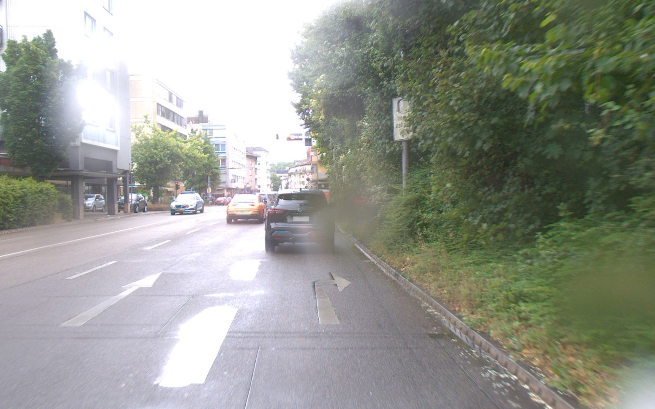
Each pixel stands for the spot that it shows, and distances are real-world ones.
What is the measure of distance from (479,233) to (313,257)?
7813 mm

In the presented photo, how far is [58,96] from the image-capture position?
33260mm

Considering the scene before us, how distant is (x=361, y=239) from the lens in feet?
59.4

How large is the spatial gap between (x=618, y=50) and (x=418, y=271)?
22.6ft

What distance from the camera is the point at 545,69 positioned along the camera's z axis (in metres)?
4.51

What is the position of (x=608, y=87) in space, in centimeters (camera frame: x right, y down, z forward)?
(185, -74, 407)

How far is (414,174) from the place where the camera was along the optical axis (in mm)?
12882

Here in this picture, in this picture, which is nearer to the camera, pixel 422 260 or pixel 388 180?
pixel 422 260

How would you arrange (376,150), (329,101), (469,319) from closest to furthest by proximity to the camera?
(469,319)
(376,150)
(329,101)

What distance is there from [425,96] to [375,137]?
531 cm

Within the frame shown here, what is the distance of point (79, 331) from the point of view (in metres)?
6.94

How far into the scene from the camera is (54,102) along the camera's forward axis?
3325 cm

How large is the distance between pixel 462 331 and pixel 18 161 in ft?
111

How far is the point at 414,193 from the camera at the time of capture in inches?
489

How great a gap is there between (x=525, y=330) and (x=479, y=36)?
9.72 ft

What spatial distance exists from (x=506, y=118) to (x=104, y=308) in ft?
18.4

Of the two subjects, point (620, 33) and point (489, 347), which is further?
point (489, 347)

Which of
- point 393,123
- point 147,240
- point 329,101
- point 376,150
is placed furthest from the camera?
point 147,240

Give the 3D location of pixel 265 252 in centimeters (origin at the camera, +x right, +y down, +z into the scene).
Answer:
(-157, 116, 1567)

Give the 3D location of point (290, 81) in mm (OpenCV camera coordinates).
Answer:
(-2105, -6679, 35074)

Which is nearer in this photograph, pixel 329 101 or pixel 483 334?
pixel 483 334

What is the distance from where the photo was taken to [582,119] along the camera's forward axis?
7322mm

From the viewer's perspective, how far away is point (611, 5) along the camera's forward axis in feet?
14.6
